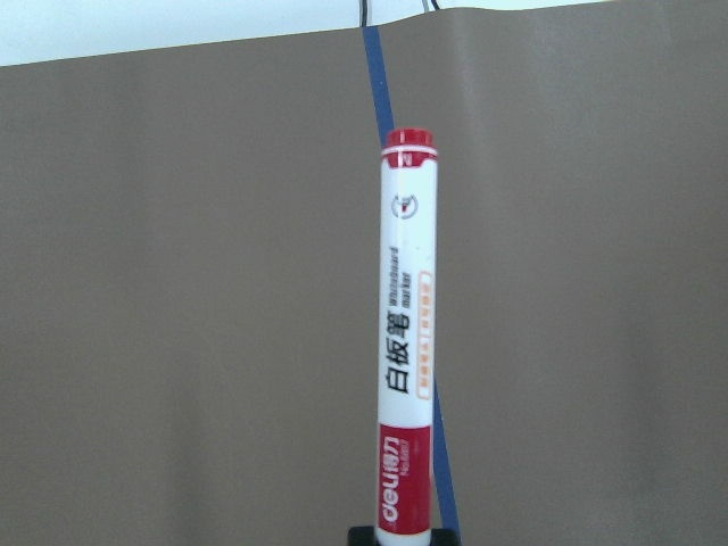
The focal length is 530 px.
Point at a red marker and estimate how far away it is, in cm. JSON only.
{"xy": [407, 154], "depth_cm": 11.5}
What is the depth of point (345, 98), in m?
0.325
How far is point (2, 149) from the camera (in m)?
0.311
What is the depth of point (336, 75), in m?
0.325
